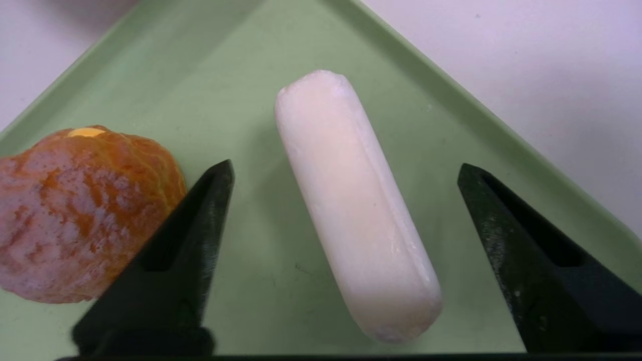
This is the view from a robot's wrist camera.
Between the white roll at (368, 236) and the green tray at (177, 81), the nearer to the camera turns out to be the white roll.
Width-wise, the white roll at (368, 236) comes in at three centimetres.
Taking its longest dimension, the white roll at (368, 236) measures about eight centimetres.
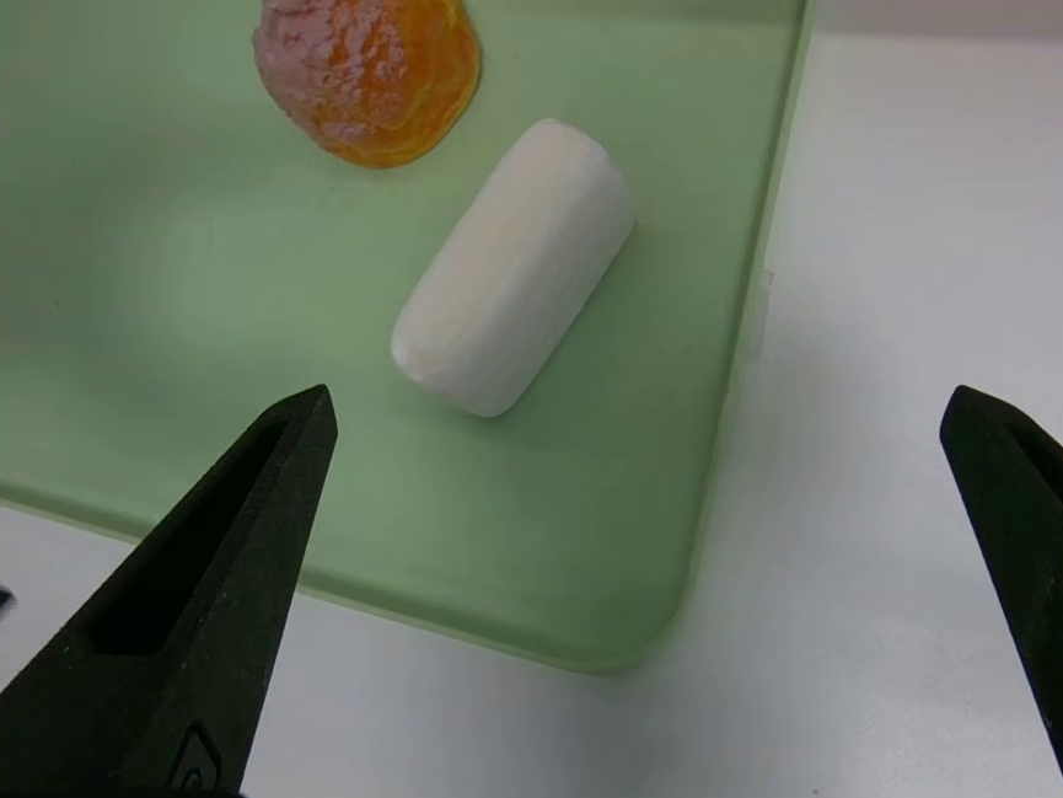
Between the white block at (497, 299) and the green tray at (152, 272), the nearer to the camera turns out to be the white block.
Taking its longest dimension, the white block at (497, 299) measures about eight centimetres.
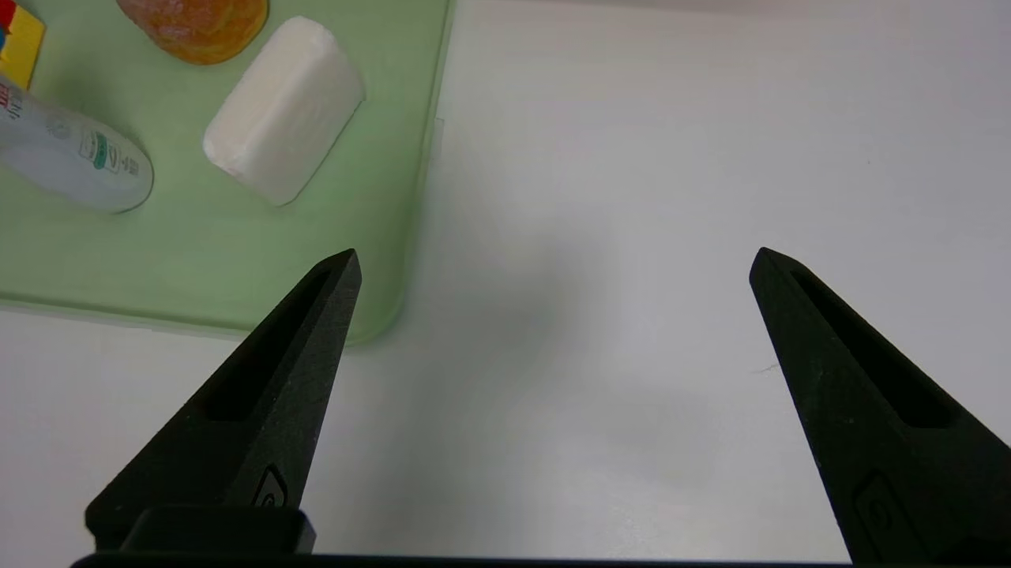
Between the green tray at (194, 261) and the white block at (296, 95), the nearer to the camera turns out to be the white block.
